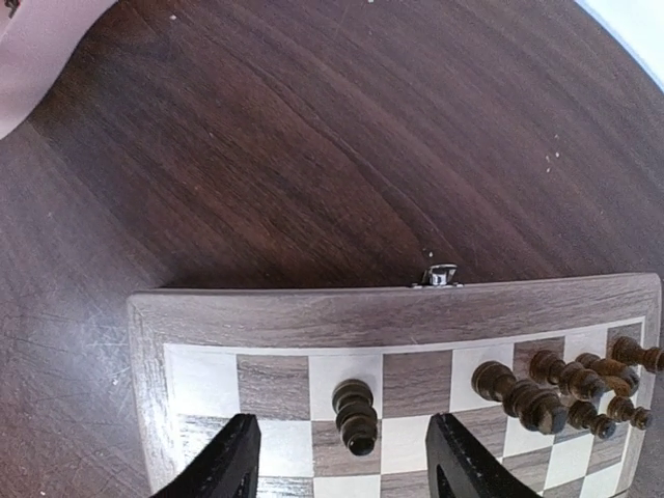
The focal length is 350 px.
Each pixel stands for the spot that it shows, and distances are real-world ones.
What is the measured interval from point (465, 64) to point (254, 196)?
0.14m

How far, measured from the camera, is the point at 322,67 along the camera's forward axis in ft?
0.56

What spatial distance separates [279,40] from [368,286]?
142 millimetres

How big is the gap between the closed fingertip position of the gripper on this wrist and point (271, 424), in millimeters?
59

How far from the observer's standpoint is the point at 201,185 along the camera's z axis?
16.7cm

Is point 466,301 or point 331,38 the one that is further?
point 331,38

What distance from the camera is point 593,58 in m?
0.18

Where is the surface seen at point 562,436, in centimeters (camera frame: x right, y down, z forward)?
(11.8, 9.9, 13.9)

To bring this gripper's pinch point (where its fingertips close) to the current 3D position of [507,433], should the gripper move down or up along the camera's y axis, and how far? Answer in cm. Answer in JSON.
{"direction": "down", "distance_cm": 3.5}

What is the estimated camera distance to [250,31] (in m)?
0.17

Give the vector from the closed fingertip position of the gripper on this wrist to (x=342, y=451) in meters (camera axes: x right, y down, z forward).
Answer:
(0.001, 0.036, 0.045)

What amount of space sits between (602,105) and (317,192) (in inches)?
7.87

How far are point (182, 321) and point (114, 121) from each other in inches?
4.93

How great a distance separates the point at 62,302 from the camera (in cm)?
16.1

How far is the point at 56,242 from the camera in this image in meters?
0.16

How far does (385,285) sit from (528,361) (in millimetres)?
79

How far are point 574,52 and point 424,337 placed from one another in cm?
21.7

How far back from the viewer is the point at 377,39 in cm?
17.4

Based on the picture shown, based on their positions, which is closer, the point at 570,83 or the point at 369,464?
the point at 369,464

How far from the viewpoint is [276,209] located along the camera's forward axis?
167mm

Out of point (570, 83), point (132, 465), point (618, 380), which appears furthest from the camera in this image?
point (570, 83)

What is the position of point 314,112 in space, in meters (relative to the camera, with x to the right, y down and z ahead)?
(-0.011, -0.068, 0.171)

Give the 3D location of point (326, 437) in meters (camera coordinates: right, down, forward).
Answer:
(-0.005, 0.083, 0.137)

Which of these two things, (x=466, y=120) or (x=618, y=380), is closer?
(x=618, y=380)

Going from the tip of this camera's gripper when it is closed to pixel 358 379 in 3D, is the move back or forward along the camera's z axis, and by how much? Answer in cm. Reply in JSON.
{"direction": "forward", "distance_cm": 4.7}

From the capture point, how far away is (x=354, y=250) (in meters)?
0.17

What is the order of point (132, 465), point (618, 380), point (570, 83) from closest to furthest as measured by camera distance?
1. point (618, 380)
2. point (132, 465)
3. point (570, 83)
